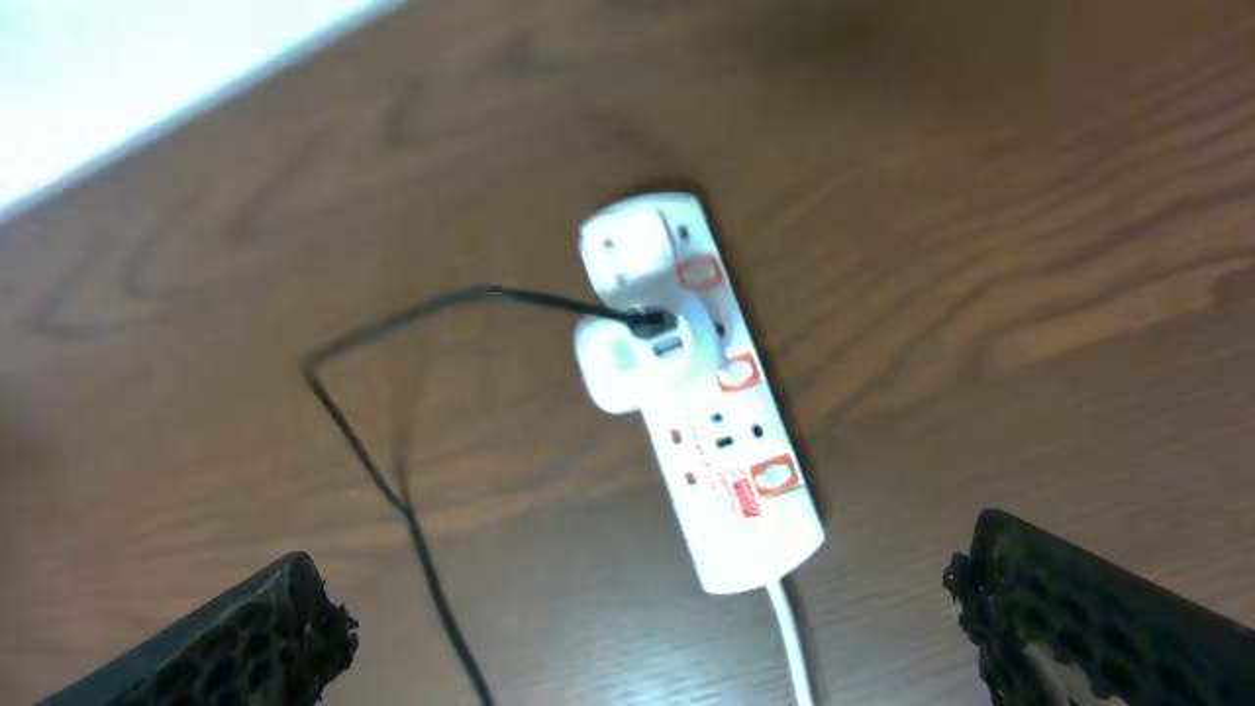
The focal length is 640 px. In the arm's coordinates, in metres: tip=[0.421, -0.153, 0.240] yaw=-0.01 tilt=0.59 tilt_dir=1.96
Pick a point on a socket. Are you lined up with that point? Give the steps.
Socket: at (710, 442)
Going straight down, the gripper lands at: (742, 470)
Error right in the picture ≈ -0.015 m
Error up in the picture ≈ 0.014 m
Picture right, in the arm's axes = (cos(yaw), sin(yaw)) = (cos(-0.01), sin(-0.01)) = (1.000, -0.010)
Picture up, in the arm's axes = (-sin(yaw), cos(yaw)) = (0.010, 1.000)
Move = error right × picture right + error up × picture up = -0.015 × (1.000, -0.010) + 0.014 × (0.010, 1.000) = (-0.015, 0.014) m
New position = tip + move = (0.421, -0.153) + (-0.015, 0.014) = (0.406, -0.139) m
Distance to move = √((-0.015)² + 0.014²) = 0.021 m
Lined up (within 0.02 m)? 0.021 ≥ 0.02, so no
